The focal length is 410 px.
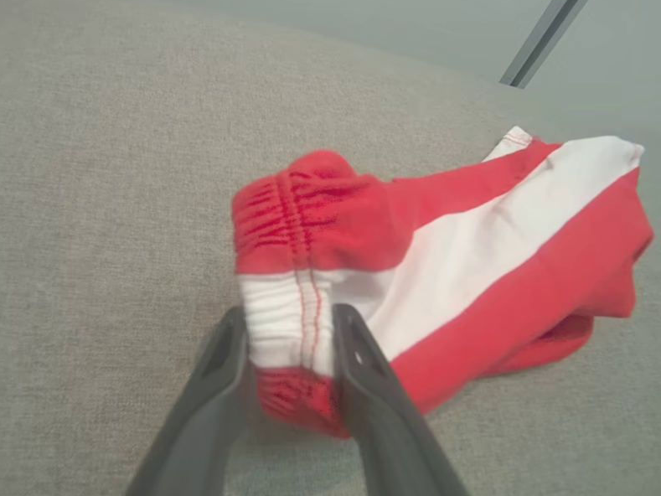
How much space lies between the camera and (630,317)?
24.9cm

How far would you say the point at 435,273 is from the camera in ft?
0.48

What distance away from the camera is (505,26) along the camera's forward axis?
0.74m

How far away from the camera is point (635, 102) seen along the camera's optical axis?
90.7 centimetres

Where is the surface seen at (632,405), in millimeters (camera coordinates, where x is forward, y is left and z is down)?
(210, -154, 80)

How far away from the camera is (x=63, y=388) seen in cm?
12.5

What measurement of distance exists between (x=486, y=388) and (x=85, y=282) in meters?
0.17

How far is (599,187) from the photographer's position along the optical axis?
0.781ft

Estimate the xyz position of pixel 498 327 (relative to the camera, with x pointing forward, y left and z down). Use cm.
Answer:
(14.2, -5.7, 2.7)

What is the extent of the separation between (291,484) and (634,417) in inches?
7.12

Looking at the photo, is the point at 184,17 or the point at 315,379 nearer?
the point at 315,379

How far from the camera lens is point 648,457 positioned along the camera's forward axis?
0.641 feet

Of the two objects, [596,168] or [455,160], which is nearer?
[596,168]

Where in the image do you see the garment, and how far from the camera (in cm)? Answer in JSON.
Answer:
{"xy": [476, 251], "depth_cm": 16.3}

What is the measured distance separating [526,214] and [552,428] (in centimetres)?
9.8

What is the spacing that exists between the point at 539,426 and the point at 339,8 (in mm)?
667

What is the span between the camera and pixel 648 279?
28.4cm

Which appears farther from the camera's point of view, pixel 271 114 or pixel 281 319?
pixel 271 114
